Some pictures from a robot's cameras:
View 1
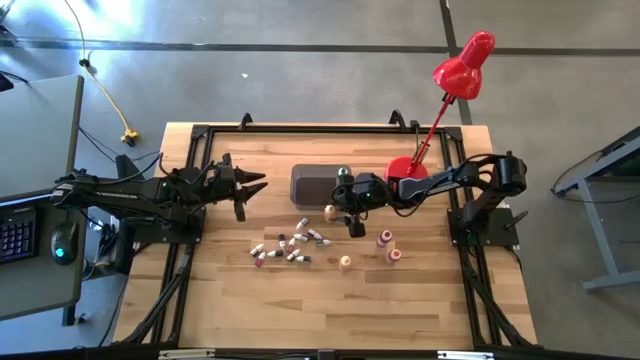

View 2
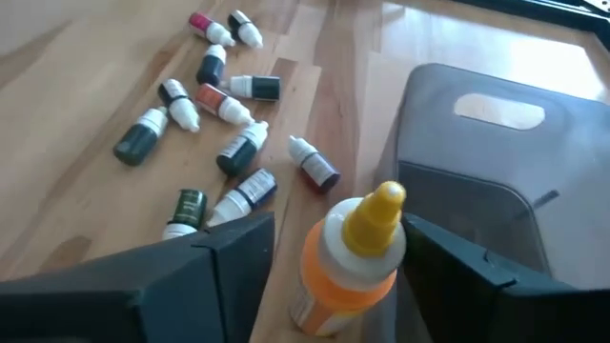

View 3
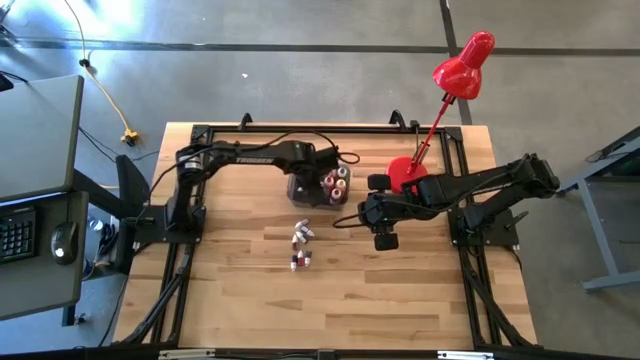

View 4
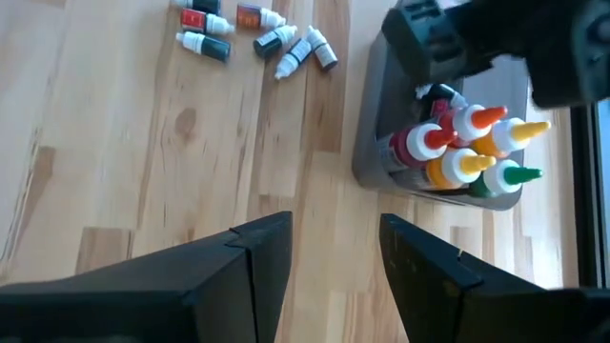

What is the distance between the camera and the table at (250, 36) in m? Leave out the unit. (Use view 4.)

0.312

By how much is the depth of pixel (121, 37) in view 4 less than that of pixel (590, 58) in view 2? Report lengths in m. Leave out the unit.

0.107

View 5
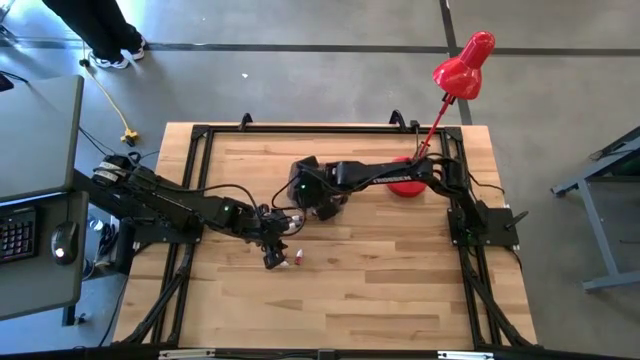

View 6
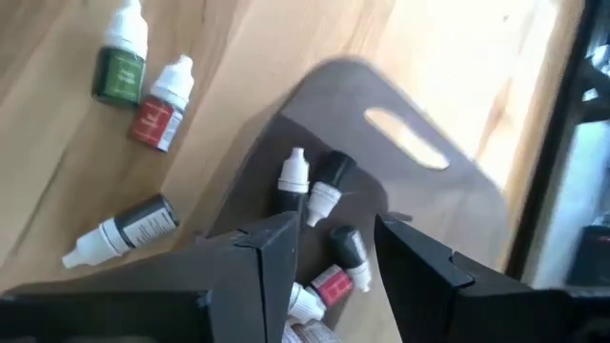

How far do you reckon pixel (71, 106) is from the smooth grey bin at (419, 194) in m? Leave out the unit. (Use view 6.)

0.228

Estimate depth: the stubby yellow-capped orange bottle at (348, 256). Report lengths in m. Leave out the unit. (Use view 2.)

0.088

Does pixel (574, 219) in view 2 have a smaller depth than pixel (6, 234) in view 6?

No.

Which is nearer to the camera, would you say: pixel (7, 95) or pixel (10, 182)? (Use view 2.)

pixel (10, 182)

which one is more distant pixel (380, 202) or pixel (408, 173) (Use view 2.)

pixel (408, 173)

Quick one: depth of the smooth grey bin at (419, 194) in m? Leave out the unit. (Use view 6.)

0.245

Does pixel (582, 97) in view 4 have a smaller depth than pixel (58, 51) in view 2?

Yes.

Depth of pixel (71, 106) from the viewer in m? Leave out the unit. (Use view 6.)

0.139

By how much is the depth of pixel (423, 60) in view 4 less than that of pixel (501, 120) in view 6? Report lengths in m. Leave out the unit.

0.096

